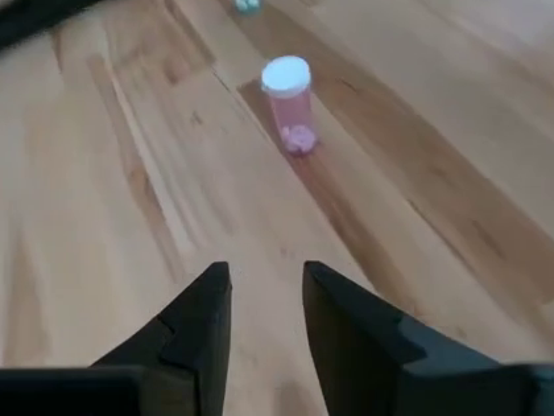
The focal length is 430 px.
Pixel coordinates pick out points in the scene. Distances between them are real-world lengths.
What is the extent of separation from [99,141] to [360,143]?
0.200 m

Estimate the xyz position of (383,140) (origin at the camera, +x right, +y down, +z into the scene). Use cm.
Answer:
(6.6, -4.3, 27.9)

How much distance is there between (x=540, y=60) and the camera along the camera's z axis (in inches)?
11.42

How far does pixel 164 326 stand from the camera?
69 millimetres

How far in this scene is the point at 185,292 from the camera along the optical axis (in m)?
0.084

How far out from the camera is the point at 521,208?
0.788ft

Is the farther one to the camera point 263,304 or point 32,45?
point 32,45

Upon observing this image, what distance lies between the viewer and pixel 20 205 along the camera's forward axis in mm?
308

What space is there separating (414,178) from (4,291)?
27.3 cm

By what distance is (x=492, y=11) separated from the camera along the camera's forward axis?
32.1 cm

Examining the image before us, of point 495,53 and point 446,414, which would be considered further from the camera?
point 495,53

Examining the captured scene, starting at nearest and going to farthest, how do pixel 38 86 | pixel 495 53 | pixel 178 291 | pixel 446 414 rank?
pixel 446 414 → pixel 178 291 → pixel 495 53 → pixel 38 86

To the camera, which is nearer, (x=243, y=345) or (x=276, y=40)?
(x=243, y=345)

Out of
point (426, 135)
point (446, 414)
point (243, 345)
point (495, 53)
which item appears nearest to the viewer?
point (446, 414)

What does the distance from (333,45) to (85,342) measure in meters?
0.273

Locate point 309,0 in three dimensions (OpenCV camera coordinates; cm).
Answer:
(2.7, -17.8, 36.9)

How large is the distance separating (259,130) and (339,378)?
23.9 cm

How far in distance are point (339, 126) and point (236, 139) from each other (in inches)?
2.80

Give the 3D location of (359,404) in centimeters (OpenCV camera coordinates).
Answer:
(1.4, 3.3, 7.4)

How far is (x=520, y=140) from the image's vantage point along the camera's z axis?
0.262 metres

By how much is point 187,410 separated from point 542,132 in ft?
0.901

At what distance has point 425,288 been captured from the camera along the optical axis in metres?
0.226

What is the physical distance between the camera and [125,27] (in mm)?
405
